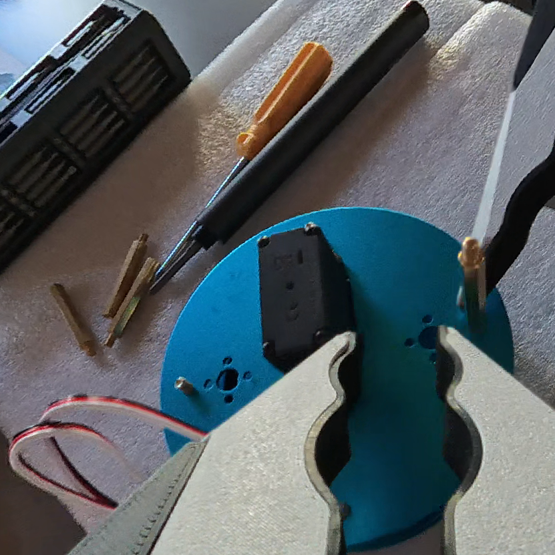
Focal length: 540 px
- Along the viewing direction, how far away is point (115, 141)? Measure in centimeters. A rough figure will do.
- approximately 34 cm
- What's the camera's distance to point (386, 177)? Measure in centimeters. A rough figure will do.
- approximately 26 cm
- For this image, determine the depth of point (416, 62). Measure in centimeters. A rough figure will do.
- approximately 29 cm
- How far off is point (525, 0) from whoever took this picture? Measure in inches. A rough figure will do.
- approximately 51 in
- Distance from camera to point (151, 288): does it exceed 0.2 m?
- yes
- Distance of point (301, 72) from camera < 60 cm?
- yes
